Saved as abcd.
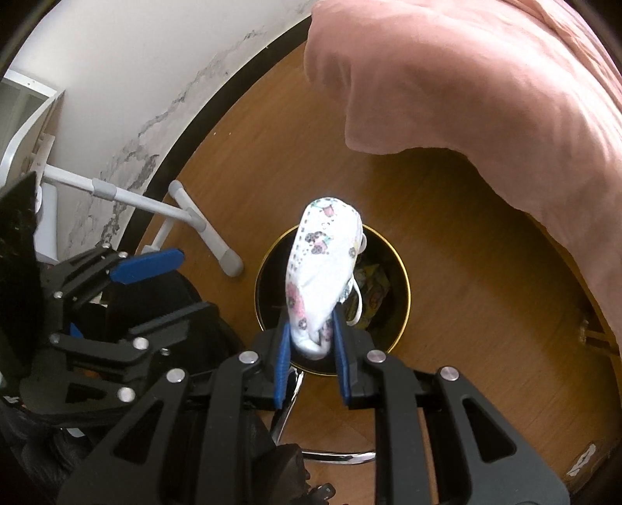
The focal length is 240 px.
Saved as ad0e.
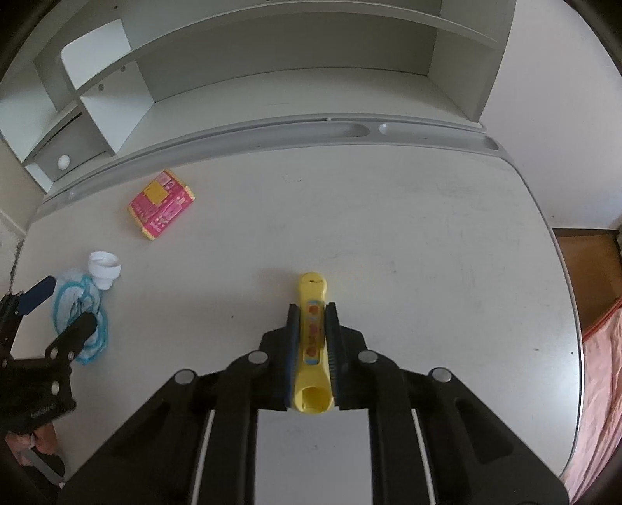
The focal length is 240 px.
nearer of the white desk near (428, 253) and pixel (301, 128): The white desk near (428, 253).
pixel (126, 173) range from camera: 201 mm.
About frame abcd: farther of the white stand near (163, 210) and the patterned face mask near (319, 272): The white stand.
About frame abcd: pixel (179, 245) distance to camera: 799 mm.
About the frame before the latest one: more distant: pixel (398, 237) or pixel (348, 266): Pixel (398, 237).
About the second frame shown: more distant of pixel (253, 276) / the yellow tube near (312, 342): Pixel (253, 276).
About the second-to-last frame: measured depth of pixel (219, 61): 617 mm.
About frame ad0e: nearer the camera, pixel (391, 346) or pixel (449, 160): Pixel (391, 346).
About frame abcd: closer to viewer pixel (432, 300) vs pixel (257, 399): Pixel (257, 399).
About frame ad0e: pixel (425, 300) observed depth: 128 mm.
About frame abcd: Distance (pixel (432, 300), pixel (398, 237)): 181 mm.
